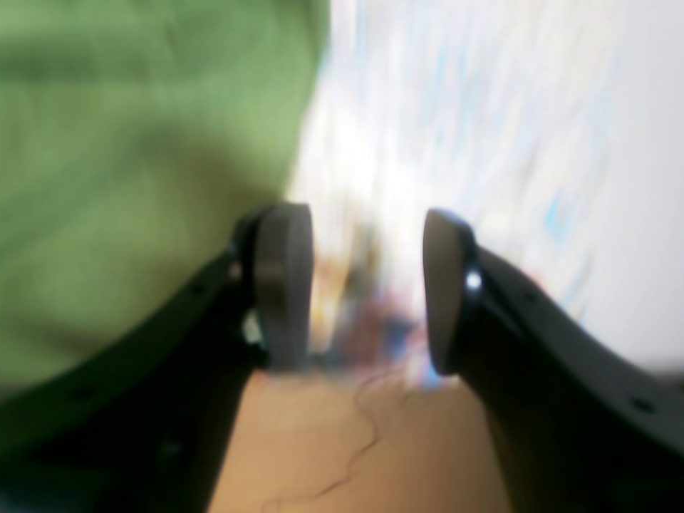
Q1. Range to the spot at pixel 499,278? Answer in inches. Say it as you would aloud.
A1. three inches

Q2. Range to the spot at pixel 419,288? Answer in inches. Say it as you would aloud.
A2. eight inches

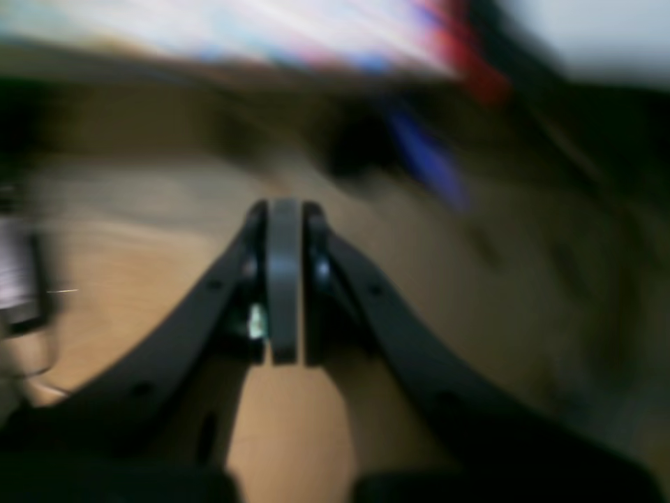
Q3. Range to the spot at pixel 608,151? Answer in inches. Say it as you would aloud.
A3. twelve inches

Q4. Range to the spot at pixel 593,139? Answer in inches. Say it as you would aloud.
A4. twelve inches

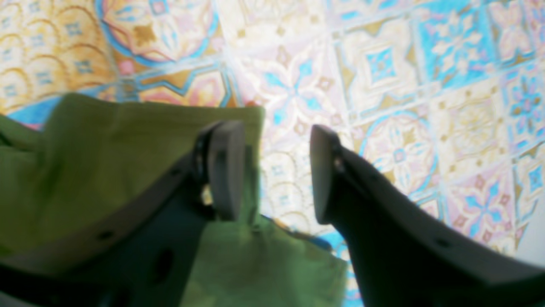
Q5. Range to the spot at pixel 366,95? Answer in inches. Say it as you would aloud.
A5. nine inches

Q6. Range to the spot at pixel 537,163? Answer in inches. Say it as you would aloud.
A6. ten inches

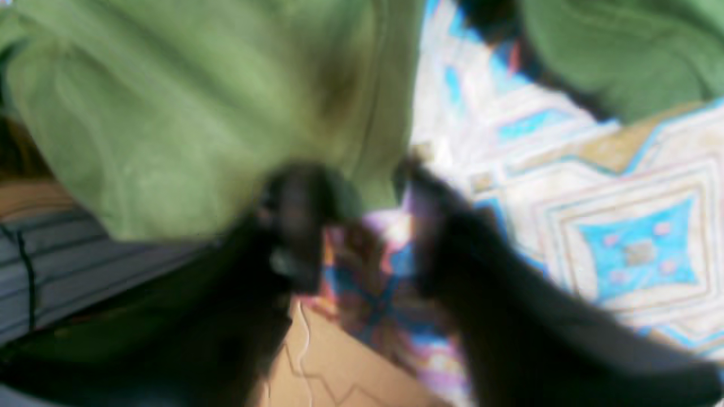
Q7. Range to the spot at pixel 609,111? Answer in inches. Say it as you would aloud.
A7. four inches

Q8. Range to the spot at pixel 546,25? Answer in inches. Say it as you would aloud.
A8. three inches

